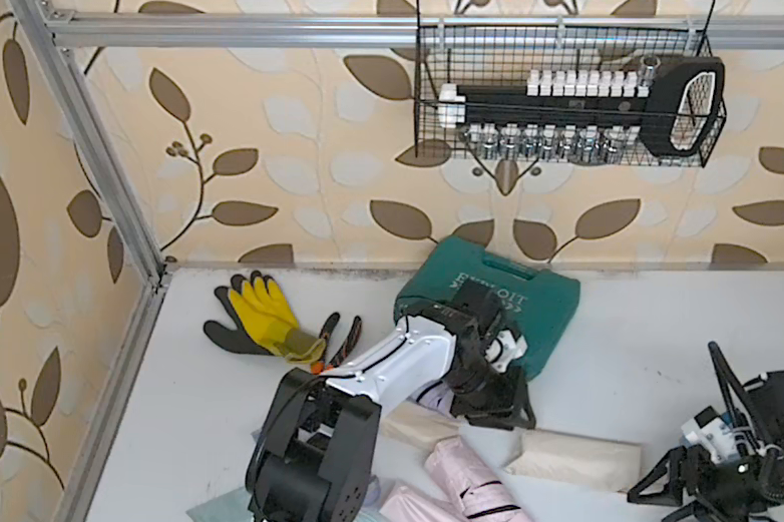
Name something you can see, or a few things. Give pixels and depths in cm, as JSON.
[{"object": "black rear wire basket", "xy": [530, 78], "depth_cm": 82.3}, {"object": "black socket bit holder", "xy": [679, 105], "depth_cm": 85.3}]
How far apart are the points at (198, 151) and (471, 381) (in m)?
0.556
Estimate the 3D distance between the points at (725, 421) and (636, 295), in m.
0.406
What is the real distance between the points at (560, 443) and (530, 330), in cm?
19.9
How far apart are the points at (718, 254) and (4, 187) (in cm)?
105.5
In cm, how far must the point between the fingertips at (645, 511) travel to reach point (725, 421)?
13.9
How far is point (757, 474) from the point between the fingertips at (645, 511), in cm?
15.1
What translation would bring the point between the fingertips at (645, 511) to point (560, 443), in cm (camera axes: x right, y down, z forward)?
-8.2, -6.3, 11.7
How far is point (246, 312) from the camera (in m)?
1.134
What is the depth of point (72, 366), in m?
1.014
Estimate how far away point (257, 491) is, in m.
0.643
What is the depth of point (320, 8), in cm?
92.8
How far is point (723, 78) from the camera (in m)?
0.829
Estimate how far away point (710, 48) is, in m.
0.898
